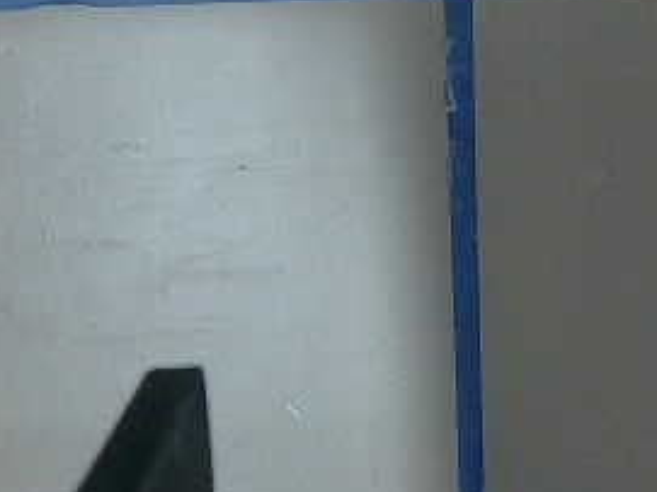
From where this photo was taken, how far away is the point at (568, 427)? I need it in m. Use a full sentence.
The depth at the point at (568, 427) is 0.437 metres.
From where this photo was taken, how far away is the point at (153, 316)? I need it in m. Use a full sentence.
The point at (153, 316) is at a depth of 0.431 metres.
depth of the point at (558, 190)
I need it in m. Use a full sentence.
The camera is separated from the point at (558, 190) by 0.400 metres.
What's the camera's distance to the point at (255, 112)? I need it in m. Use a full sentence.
Along the camera's viewing axis, the point at (255, 112) is 0.398 metres out.
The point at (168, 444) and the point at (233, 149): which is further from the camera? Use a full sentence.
Depth comparison of the point at (168, 444) and the point at (233, 149): the farther is the point at (233, 149).
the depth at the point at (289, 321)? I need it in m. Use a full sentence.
Along the camera's viewing axis, the point at (289, 321) is 0.428 metres out.
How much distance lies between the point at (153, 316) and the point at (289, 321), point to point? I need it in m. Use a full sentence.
From the point at (153, 316) to the point at (289, 321) it is 0.049 metres.
